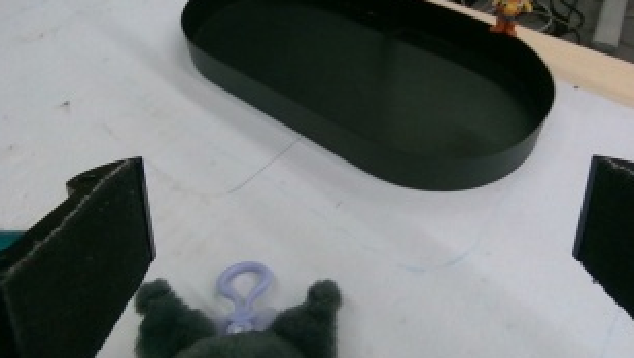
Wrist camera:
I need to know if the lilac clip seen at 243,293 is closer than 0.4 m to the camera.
Yep

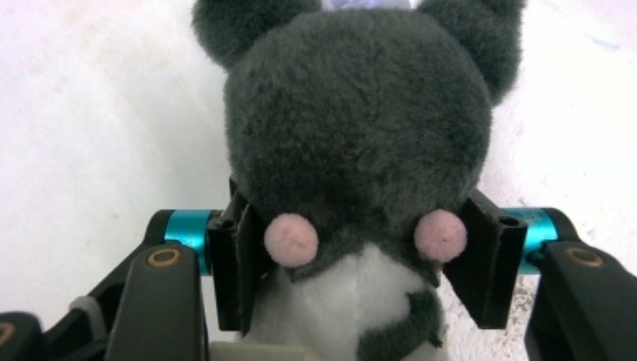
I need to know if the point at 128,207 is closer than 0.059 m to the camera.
Nope

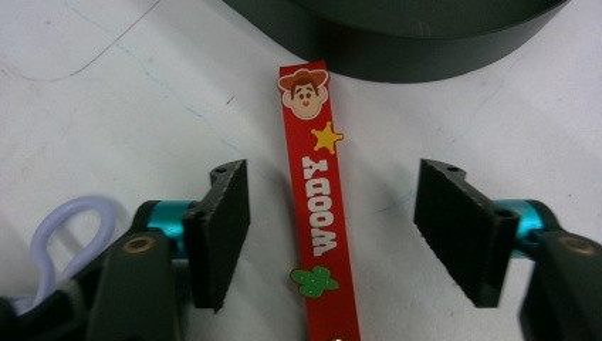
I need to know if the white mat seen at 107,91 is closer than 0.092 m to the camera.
Nope

